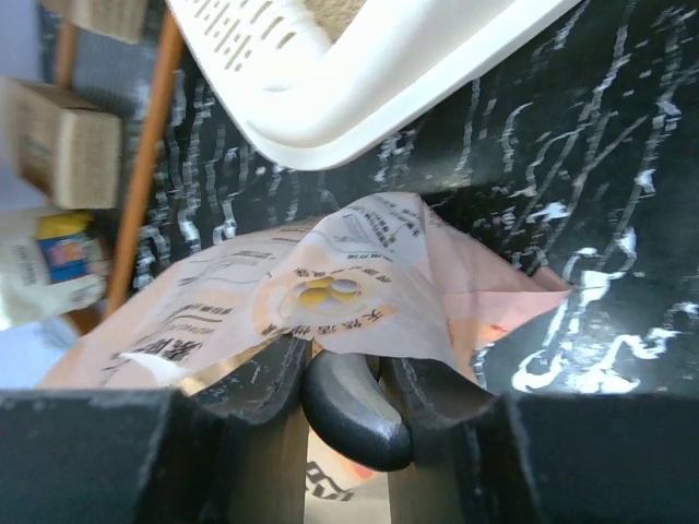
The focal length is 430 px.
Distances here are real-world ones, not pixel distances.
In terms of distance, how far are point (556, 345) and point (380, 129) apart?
17.0cm

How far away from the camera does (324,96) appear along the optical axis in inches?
7.87

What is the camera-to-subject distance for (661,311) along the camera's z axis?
230mm

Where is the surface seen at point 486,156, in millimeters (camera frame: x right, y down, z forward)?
(83, -69, 265)

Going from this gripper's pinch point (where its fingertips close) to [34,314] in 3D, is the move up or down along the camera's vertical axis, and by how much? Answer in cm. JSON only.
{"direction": "down", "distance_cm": 3.1}

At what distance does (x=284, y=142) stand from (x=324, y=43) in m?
0.056

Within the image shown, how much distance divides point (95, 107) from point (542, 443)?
20.87 inches

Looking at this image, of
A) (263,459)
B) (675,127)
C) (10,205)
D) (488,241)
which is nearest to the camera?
(263,459)

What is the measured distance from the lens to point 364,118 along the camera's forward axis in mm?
212

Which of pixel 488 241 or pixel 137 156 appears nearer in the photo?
pixel 488 241

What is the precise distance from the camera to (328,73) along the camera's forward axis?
0.634ft

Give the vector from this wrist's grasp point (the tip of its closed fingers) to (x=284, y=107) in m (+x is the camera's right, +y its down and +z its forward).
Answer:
(-0.033, -0.100, 0.067)

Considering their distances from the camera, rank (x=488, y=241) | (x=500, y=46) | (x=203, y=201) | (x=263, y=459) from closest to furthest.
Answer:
(x=263, y=459)
(x=500, y=46)
(x=488, y=241)
(x=203, y=201)

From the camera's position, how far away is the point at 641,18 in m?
0.212

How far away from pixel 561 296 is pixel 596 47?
13.7 cm

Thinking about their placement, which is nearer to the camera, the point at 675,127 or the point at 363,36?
the point at 363,36

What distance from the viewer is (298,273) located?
146mm

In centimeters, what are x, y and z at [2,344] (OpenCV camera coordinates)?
(-56.4, 12.5, 67.9)

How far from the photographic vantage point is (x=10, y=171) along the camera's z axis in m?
0.476

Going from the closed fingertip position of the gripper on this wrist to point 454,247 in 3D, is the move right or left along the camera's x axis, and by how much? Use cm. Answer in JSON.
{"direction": "right", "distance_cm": 5.8}

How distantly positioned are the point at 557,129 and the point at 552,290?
95mm

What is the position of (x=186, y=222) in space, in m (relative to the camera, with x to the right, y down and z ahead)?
(-0.173, -0.046, 0.441)

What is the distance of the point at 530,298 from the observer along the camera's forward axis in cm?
25.1

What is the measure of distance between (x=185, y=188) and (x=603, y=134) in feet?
1.205

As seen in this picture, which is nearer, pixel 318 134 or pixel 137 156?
pixel 318 134

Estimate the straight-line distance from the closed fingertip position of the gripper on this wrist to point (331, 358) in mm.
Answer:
44

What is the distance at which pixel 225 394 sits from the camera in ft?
0.256
